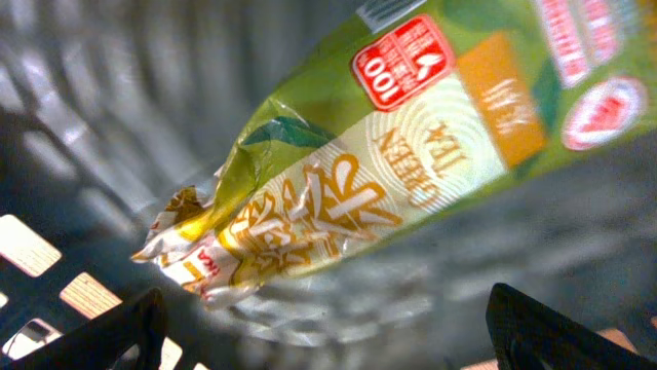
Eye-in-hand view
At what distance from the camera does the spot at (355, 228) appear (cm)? About 8 centimeters from the camera.
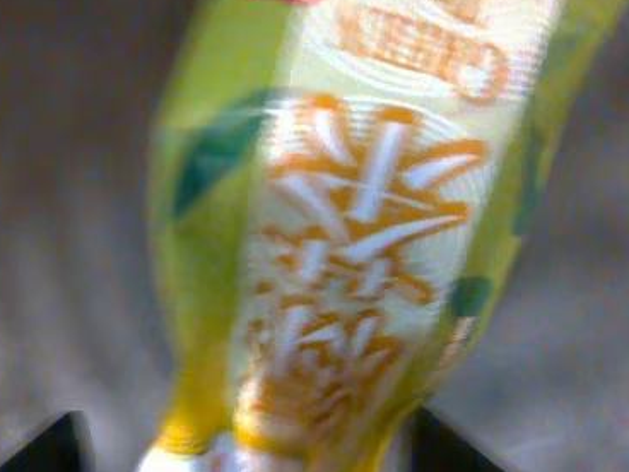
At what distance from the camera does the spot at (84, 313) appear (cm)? About 12 centimeters from the camera.
